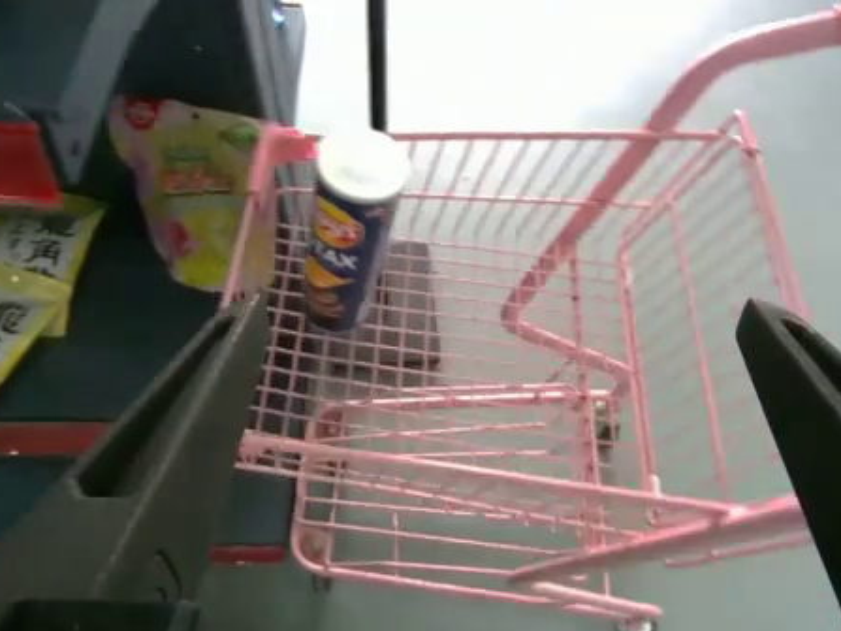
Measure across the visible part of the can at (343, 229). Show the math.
Real span ≈ 6.1 cm
Edge pixels: (310, 226), (389, 235)
Span in the image = √((389 - 310)² + (235 - 226)²) = 80 px
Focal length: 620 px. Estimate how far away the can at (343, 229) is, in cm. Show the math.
Distance from the camera = focal length · real span / span in the image = 620 · 6.1 / 80 = 47.3 cm
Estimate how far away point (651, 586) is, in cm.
115.4
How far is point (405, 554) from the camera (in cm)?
108.0
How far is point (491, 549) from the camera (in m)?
1.125
